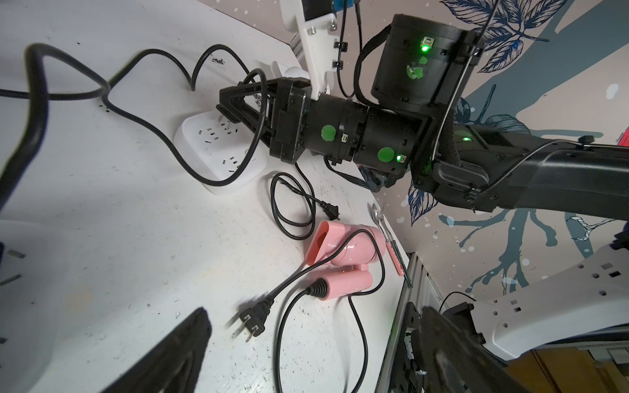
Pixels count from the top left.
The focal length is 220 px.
So is the white power strip at (213, 142) left of the fingers, or right of them? left
Along the approach axis only, how far from the fingertips to the black plug at (254, 315)? 3.5 inches
How far to the side of the end effector does the black plug at (254, 315) lie? left by 2.4 inches
